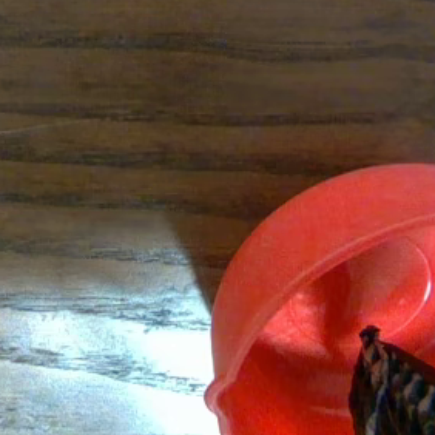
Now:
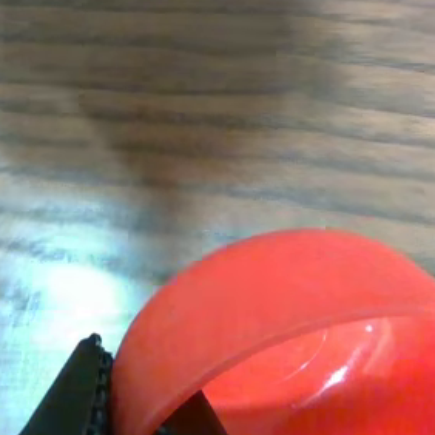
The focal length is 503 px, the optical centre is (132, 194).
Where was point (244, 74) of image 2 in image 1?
[324, 93]
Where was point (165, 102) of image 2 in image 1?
[199, 137]
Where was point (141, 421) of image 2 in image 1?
on the gripper
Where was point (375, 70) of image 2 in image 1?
out of view
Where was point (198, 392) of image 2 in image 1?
on the gripper
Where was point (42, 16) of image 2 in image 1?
[1, 2]
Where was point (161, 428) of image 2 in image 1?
on the gripper
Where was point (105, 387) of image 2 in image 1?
on the gripper
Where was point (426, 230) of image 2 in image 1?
out of view
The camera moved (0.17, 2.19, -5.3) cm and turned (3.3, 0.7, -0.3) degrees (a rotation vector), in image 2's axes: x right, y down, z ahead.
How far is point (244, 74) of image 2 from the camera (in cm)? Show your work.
Same point in image 1: (324, 93)
Lens distortion: small
With the camera's turn undone = (324, 93) rotated by (-3.3, -0.7, 0.3) degrees = (316, 124)
Shift in x = 316 - 244 = 72 px
Pixels from centre = 316 - 132 = 184 px
Depth = (focal length * move right - pixels from centre * move ahead) / shift = (503 * 0.17 - 184 * (-5.3)) / 72 = (85.51 - (-975.2)) / 72 = 1060.71 / 72 = 14.7 cm
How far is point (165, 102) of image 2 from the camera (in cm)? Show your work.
Same point in image 1: (199, 137)
Lens distortion: small
With the camera's turn undone = (199, 137) rotated by (-3.3, -0.7, 0.3) degrees = (193, 167)
Shift in y = 167 - 102 = 65 px
Pixels from centre = 167 - 194 = -27 px
Depth = (focal length * move down - pixels from centre * move ahead) / shift = (503 * 2.19 - (-27) * (-5.3)) / 65 = (1101.57 - 143.1) / 65 = 958.47 / 65 = 14.7 cm
